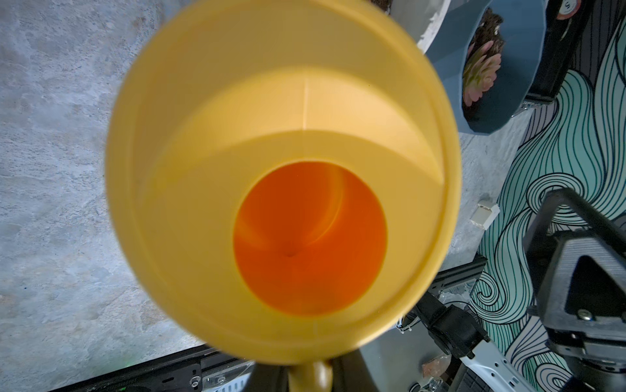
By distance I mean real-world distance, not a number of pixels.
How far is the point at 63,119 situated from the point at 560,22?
0.790m

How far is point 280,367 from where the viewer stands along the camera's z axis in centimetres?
6.2

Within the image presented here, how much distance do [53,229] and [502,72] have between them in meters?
0.546

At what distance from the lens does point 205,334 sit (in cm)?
6.1

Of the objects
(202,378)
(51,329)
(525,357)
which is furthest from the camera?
(525,357)

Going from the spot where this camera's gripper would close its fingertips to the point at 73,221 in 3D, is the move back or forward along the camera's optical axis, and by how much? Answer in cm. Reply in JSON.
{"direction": "forward", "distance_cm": 13.2}

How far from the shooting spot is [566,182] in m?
0.541

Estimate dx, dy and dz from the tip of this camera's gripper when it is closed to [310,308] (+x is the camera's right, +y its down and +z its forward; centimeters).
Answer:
(0.0, -1.7, -2.5)

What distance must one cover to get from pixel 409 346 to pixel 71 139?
2.748ft

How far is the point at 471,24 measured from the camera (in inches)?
8.18

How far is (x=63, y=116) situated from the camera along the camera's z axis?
19.9 cm

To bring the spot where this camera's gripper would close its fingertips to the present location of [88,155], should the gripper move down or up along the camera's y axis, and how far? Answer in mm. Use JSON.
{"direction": "up", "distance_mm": 90}

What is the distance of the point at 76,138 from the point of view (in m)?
0.208

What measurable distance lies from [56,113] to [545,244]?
45.1 centimetres

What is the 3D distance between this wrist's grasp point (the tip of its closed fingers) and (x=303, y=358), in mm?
37

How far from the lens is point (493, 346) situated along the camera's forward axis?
42.3 cm

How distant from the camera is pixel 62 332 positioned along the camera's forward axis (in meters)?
0.257

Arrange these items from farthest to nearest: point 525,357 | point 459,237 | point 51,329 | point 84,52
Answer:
point 525,357 → point 459,237 → point 51,329 → point 84,52

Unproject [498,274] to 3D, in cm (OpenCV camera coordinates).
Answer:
(58.3, 22.0, 67.2)

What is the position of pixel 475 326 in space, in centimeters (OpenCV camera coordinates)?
(33.9, 24.5, 44.6)

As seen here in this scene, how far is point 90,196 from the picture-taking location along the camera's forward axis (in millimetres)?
227

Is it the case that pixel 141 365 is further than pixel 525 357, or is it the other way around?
pixel 525 357

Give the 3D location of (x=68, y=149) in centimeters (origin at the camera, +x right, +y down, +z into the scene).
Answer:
(-22.9, -4.4, 20.8)

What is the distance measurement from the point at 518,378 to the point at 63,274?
2.299ft

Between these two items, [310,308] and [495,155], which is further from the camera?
[495,155]

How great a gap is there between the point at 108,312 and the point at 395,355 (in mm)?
689

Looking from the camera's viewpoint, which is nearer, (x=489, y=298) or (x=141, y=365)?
(x=141, y=365)
